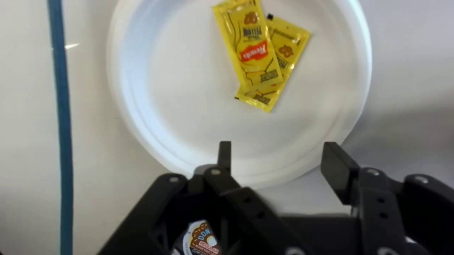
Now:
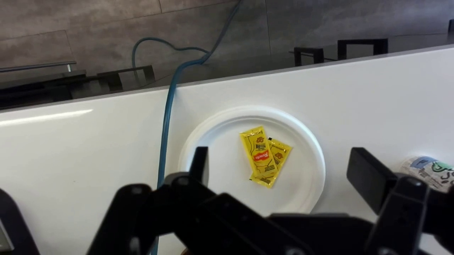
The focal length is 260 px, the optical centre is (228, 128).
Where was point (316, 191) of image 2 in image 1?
[350, 115]
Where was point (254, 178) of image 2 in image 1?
[242, 95]
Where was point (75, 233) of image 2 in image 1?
out of view
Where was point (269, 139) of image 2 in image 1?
[269, 17]
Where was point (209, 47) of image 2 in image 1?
out of view
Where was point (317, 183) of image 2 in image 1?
[353, 101]
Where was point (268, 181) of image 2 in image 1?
[266, 100]
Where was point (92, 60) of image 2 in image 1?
out of view
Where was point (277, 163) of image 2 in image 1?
[283, 65]
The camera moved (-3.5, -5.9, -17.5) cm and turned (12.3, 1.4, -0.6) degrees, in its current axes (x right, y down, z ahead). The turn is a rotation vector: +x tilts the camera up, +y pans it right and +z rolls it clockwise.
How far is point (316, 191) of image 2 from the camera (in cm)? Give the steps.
Match in image 1: (350, 115)
Lens distortion: small
With the camera's turn undone = (350, 115) rotated by (-12.3, -1.4, 0.6) degrees = (344, 172)
Shift in x = 344 - 316 = 28 px
Pixels from centre = 344 - 228 = 116 px
Depth = (focal length × move right - pixels from centre × move ahead) / shift = (260 × (-3.5) - 116 × (-17.5)) / 28 = (-910 - (-2030)) / 28 = 1120 / 28 = 40.0 cm
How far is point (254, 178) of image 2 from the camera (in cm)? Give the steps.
Match in image 1: (242, 95)
Lens distortion: small
With the camera's turn undone = (242, 95) rotated by (-12.3, -1.4, 0.6) degrees = (236, 151)
Shift in y = 151 - 178 = -27 px
Pixels from centre = 151 - 128 = 23 px
Depth = (focal length × move down - pixels from centre × move ahead) / shift = (260 × (-5.9) - 23 × (-17.5)) / (-27) = (-1534 - (-402.5)) / (-27) = -1131.5 / (-27) = 41.9 cm
